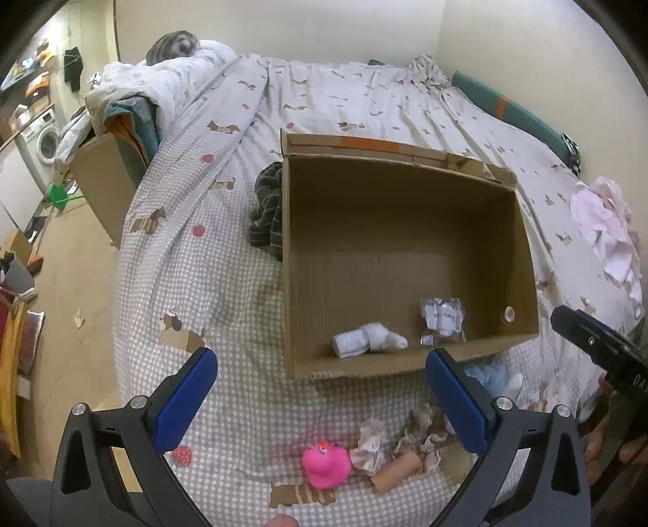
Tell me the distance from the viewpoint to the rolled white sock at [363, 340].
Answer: 10.1 inches.
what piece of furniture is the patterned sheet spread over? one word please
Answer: bed
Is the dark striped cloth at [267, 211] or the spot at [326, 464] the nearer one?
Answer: The spot at [326, 464].
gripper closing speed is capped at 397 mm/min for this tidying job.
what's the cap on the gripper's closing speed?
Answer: it's capped at 397 mm/min.
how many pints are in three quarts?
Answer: there are six pints in three quarts.
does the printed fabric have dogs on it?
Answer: yes, there are little brown dogs printed on it.
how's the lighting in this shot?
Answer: fairly bright and even
